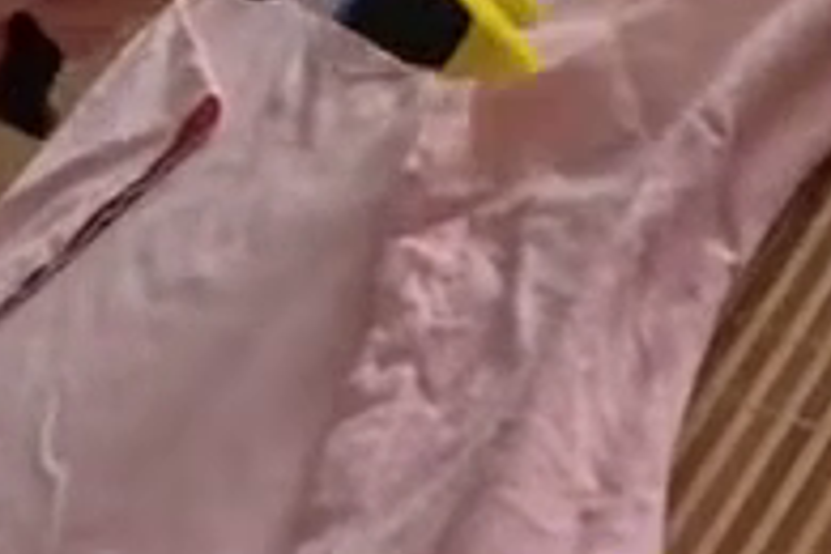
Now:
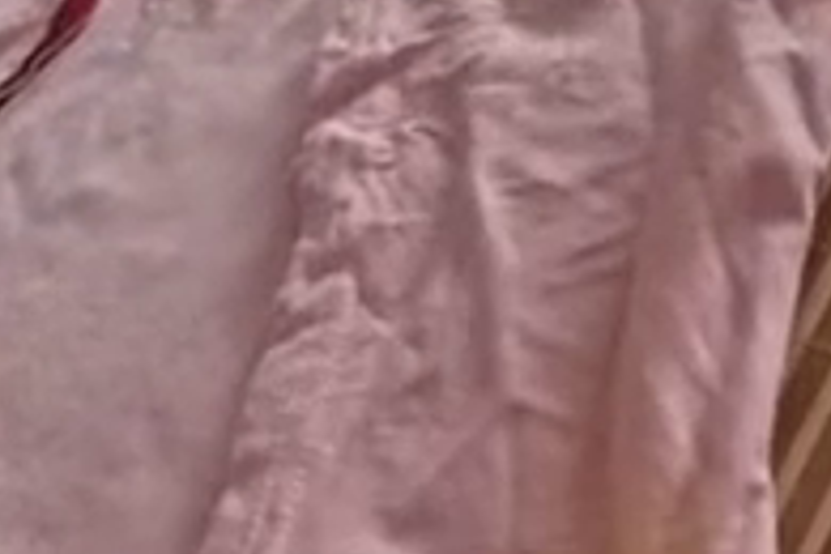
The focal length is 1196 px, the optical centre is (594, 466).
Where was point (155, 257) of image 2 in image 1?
[251, 335]
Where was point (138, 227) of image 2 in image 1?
[238, 309]
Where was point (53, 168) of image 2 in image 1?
[171, 256]
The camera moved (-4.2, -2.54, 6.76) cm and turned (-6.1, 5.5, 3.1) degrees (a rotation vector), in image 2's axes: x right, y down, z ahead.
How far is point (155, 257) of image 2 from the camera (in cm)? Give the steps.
Same point in image 1: (251, 335)
Lens distortion: too large to triangulate
Depth by eye ≈ 36.9 cm
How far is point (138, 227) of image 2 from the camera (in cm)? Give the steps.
Same point in image 1: (238, 309)
Lens distortion: too large to triangulate
Depth by eye ≈ 38.4 cm
